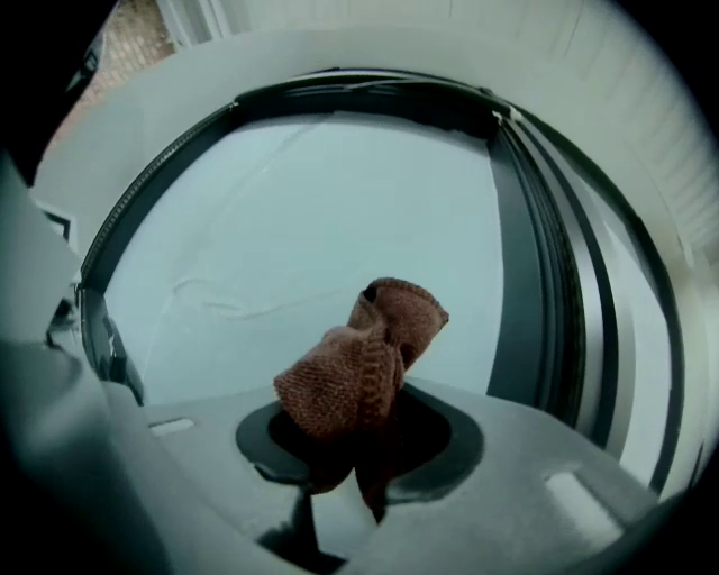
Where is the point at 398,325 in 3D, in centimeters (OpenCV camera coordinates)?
(1.7, 1.8, 8.1)

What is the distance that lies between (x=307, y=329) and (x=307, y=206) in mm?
160

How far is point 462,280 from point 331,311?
136mm

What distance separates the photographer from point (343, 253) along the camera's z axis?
17.7cm

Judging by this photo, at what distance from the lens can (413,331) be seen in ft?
0.267

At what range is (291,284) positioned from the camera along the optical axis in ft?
0.537

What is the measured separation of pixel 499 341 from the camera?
0.135 metres

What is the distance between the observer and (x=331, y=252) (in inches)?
6.99

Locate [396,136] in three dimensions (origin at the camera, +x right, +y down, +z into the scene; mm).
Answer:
(71, -322, 287)

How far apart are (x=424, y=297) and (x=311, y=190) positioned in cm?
22.3

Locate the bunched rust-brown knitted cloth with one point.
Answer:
[360,365]

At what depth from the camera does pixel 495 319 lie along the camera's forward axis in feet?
0.478

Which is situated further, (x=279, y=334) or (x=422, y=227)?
(x=422, y=227)

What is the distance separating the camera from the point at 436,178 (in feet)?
0.752

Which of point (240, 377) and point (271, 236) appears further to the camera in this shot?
point (271, 236)

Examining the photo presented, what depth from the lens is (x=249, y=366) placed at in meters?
0.133

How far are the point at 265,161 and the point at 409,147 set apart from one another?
28.5 centimetres

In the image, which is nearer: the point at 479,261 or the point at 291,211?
the point at 479,261
